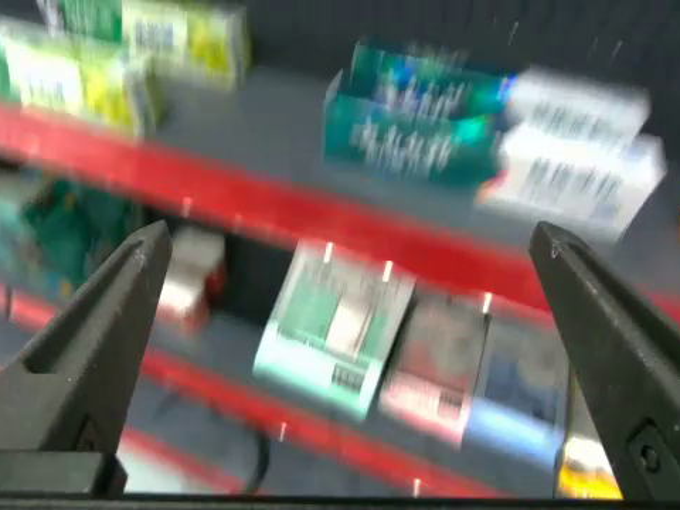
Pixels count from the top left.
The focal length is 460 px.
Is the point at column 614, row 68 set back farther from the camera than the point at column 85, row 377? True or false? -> true
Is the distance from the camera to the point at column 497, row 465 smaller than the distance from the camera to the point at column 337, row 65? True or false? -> false
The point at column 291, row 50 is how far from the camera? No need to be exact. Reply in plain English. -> Close to 0.48 meters.
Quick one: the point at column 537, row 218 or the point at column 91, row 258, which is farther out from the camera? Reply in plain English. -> The point at column 91, row 258, I'd say.
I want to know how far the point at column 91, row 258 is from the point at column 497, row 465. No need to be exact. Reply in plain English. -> The distance is about 0.70 meters.
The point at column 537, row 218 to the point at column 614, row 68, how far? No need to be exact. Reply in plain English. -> Somewhere around 0.27 meters.
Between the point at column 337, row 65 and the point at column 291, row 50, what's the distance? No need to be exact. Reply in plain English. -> Close to 0.06 meters.
